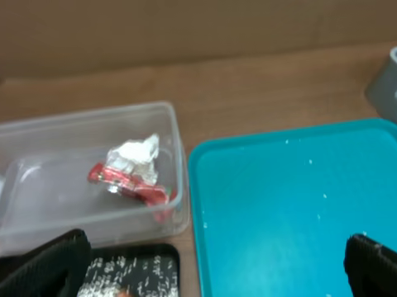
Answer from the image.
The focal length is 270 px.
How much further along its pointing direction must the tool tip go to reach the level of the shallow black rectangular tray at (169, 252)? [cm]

That'd be 22.0 centimetres.

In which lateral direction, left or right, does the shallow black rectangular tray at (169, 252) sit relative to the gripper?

It's left for the shallow black rectangular tray at (169, 252).

